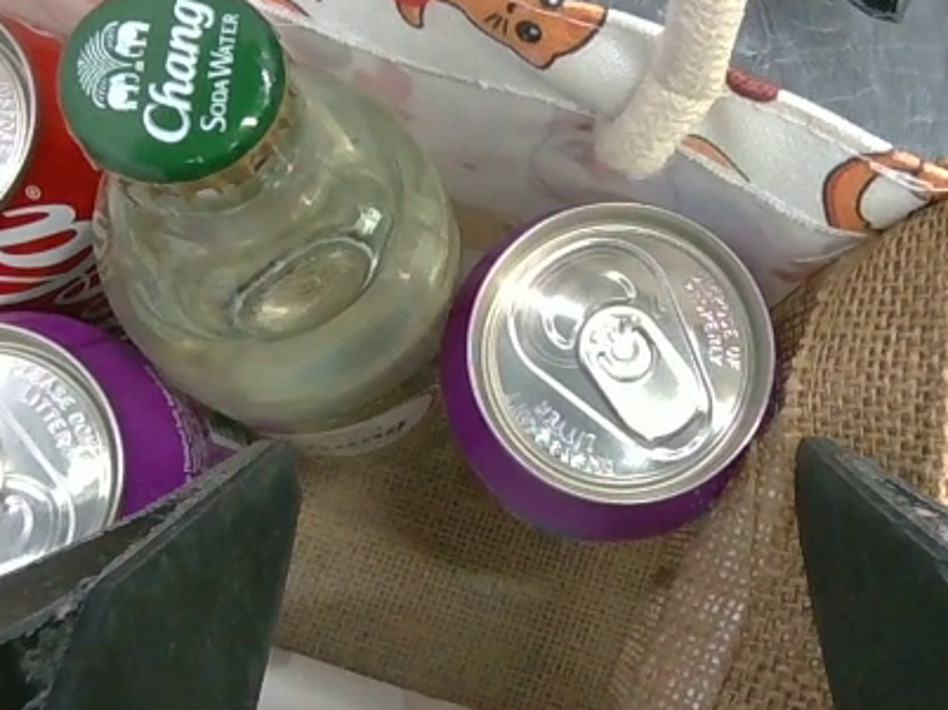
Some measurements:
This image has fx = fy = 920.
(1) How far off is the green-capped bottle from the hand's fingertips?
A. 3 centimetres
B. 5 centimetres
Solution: B. 5 centimetres
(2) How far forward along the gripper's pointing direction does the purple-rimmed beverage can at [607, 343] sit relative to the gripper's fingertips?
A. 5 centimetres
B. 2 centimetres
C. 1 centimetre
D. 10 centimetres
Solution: B. 2 centimetres
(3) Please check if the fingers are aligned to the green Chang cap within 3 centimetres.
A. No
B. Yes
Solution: A. No
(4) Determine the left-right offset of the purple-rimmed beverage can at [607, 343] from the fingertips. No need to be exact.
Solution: right 1 centimetre
